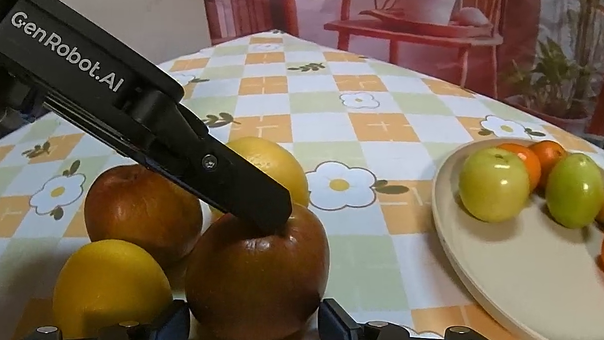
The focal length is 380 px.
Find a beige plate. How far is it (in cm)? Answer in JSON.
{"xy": [534, 274], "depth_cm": 16.6}
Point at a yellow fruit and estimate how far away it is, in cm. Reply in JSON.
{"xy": [272, 159], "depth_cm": 19.4}
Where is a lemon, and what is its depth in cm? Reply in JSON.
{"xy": [108, 283], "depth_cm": 14.0}
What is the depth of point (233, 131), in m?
0.33
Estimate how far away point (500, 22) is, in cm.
67.0
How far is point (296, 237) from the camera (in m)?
0.13
